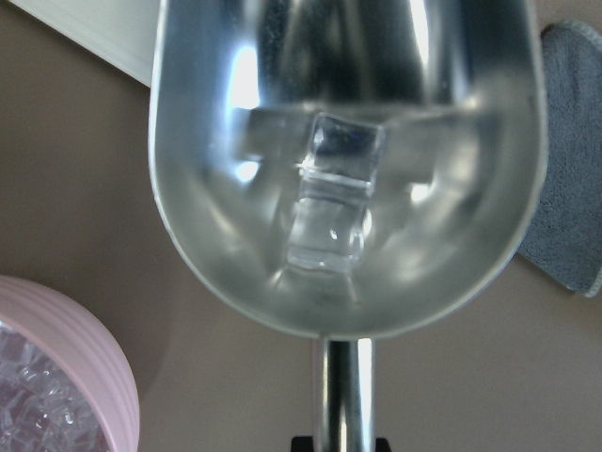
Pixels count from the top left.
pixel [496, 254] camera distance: 19.6 cm
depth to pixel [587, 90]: 24.8 cm
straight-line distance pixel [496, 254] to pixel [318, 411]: 11.5 cm
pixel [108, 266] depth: 29.9 cm
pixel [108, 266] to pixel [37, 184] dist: 7.1 cm
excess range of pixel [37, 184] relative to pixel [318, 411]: 16.1 cm
